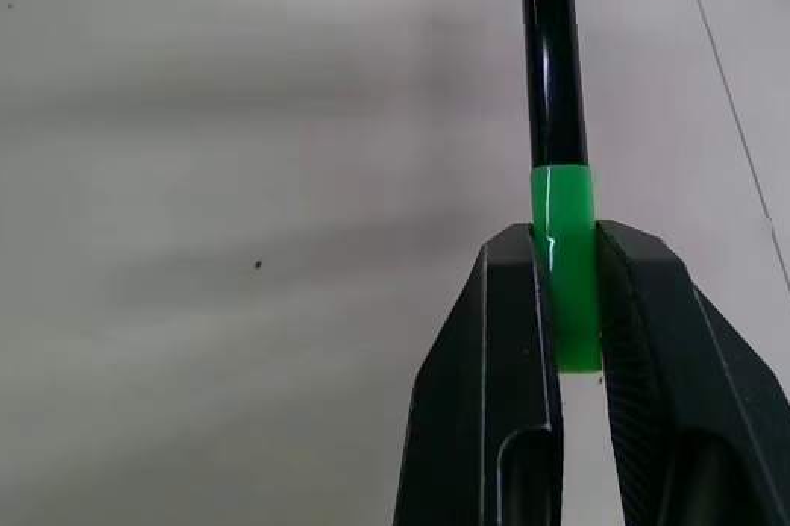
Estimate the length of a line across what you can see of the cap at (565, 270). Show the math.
True size ~ 3.3 cm
Endpoints: (561, 166), (570, 372)
Size in the image = sqrt((570 - 561)**2 + (372 - 166)**2) = 206 px
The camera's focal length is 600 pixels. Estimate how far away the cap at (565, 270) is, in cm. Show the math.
Distance from the camera = focal length * true size / size in the image = 600 * 3.3 / 206 = 9.6 cm
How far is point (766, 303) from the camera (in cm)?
26.2
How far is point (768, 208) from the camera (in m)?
0.279
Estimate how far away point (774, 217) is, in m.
0.280
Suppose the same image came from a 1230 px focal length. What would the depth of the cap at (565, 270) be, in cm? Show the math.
Distance from the camera = focal length * true size / size in the image = 1230 * 3.3 / 206 = 19.7 cm
